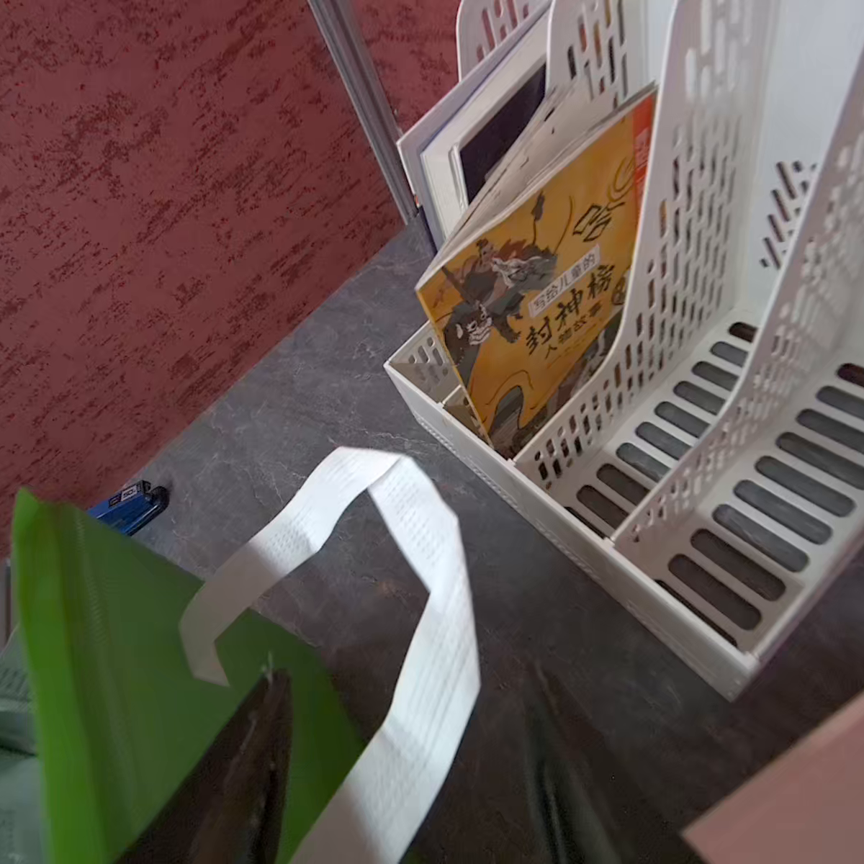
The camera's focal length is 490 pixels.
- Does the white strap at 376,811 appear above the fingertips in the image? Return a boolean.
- false
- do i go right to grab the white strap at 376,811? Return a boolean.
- false
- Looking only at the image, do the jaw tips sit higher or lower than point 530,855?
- higher
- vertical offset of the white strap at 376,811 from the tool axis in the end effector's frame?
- down: 60 mm
